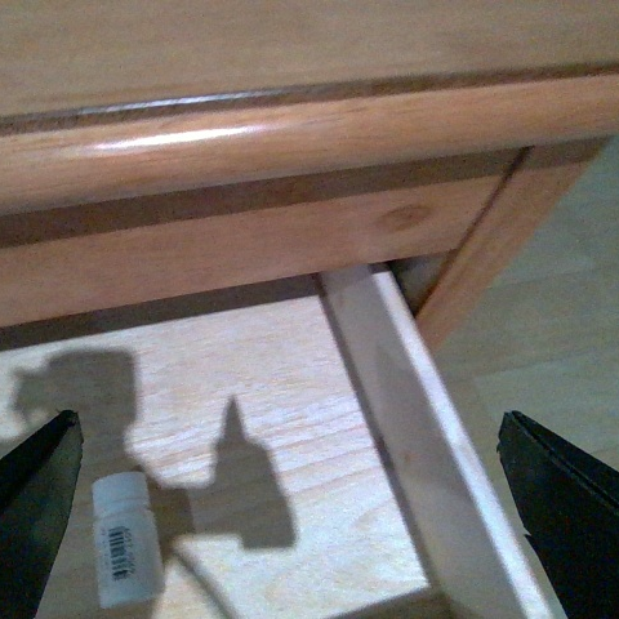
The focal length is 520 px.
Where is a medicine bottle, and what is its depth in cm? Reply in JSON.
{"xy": [127, 538], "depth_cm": 23.5}
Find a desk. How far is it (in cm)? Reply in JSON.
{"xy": [218, 142], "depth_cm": 13.0}
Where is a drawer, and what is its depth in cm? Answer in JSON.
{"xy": [399, 413], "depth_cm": 27.4}
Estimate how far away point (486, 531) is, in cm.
21.1
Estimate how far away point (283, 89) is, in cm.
13.5
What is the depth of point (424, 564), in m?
0.270
